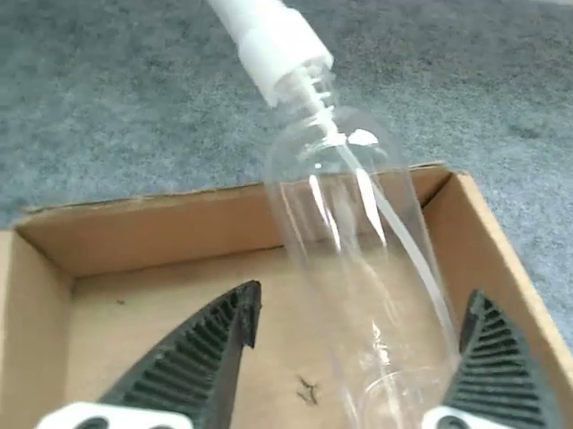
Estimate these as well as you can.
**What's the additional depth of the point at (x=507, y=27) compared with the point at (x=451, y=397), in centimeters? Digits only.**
19.8

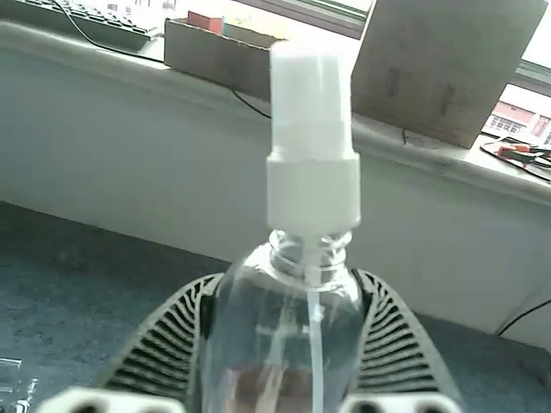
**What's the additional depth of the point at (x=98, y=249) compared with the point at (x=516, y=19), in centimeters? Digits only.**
11.5

